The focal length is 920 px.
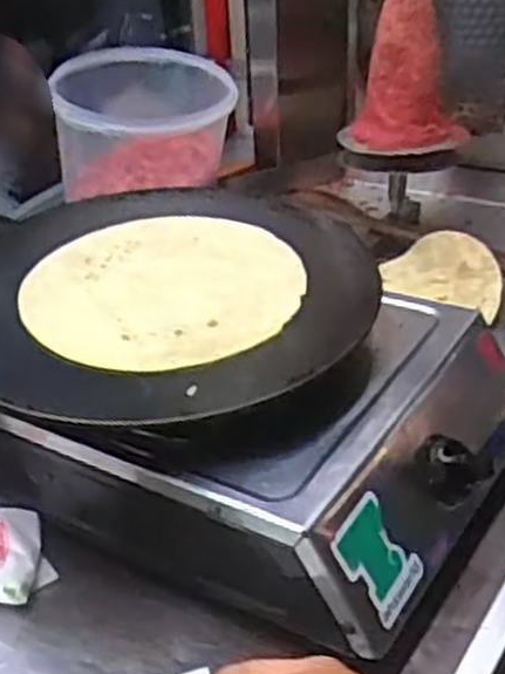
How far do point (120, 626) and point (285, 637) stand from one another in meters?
0.118

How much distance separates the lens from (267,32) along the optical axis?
125.7 centimetres

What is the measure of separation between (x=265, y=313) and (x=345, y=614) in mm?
230

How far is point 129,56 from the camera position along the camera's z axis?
43.17 inches

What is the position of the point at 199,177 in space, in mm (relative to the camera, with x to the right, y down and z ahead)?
(-66, -190, 1108)

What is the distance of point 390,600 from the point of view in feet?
1.899

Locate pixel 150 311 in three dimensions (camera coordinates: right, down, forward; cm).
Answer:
(-7.8, -1.9, 69.0)

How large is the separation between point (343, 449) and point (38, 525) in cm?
24.9

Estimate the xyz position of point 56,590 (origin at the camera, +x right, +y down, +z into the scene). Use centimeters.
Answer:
(-14.5, 18.7, 65.8)

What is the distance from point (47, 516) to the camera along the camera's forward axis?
27.12 inches

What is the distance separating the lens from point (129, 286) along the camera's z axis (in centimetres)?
72.3

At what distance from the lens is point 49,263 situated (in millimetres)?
746

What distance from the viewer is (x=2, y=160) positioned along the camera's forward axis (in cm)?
220.7

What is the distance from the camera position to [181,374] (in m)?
0.621

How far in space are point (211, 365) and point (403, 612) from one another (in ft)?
0.660

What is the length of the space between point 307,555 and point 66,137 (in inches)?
26.07

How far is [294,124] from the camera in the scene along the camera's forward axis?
1.232 meters
